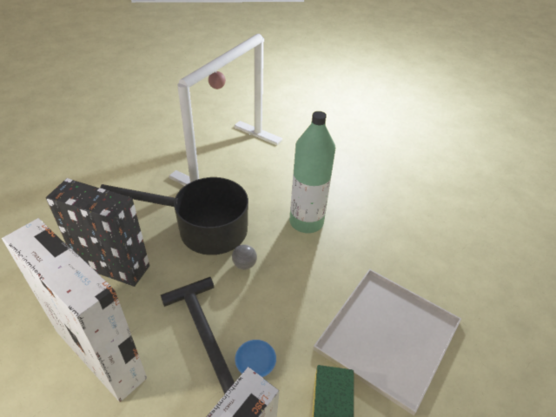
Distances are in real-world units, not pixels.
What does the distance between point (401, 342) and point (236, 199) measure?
1.654 ft

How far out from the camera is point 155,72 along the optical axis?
1644mm

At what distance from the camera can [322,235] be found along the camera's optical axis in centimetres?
110.5

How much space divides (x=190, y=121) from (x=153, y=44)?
0.916m

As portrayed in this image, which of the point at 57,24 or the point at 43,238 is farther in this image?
the point at 57,24

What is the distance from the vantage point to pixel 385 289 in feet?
3.262

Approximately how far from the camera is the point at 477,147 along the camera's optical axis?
4.566 ft

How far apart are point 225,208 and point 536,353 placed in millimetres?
753

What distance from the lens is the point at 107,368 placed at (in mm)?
720

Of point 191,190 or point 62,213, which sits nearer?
point 62,213

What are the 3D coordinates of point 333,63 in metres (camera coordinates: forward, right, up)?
(1.744, 0.213, 0.558)

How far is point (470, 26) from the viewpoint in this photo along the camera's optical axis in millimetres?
2053

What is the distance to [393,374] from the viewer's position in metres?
0.855

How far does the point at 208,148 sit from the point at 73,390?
74.2cm

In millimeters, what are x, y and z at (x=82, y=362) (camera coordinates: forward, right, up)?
(852, -368, -291)

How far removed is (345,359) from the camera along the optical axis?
0.874 metres

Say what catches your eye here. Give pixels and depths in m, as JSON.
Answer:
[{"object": "pot", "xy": [204, 211], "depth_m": 1.143}, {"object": "bottle", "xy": [312, 175], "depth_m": 0.980}, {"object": "tray", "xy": [389, 339], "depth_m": 0.908}, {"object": "ball", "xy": [244, 257], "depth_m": 0.983}]

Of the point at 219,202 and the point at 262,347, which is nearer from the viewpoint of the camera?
the point at 262,347
